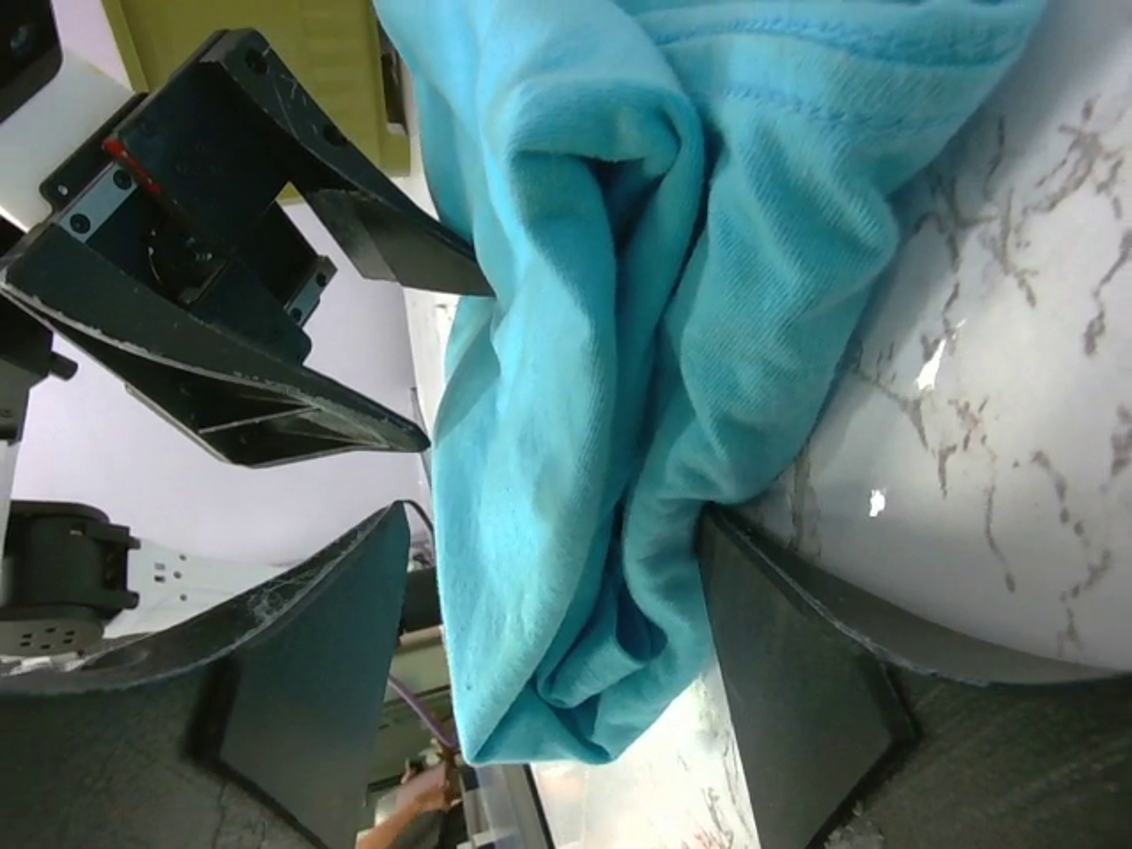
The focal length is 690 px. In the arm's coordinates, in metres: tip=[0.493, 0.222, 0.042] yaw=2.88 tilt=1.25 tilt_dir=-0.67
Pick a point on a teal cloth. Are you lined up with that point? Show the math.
Teal cloth: at (669, 175)
Where the gripper would land if it went straight down: (554, 522)
Offset right in the image ≈ 0.027 m
Offset up in the image ≈ 0.073 m
Image right, in the arm's axes = (cos(yaw), sin(yaw)) = (cos(2.88), sin(2.88)) = (-0.966, 0.259)
Image up, in the arm's axes = (-sin(yaw), cos(yaw)) = (-0.259, -0.966)
Move = offset right · image right + offset up · image up = 0.027 · (-0.966, 0.259) + 0.073 · (-0.259, -0.966) = (-0.045, -0.064) m
Target = tip + move = (0.493, 0.222) + (-0.045, -0.064) = (0.448, 0.158) m
Distance to move = √((-0.045)² + (-0.064)²) = 0.078 m
Lined up (within 0.02 m)? 0.078 ≥ 0.02, so no
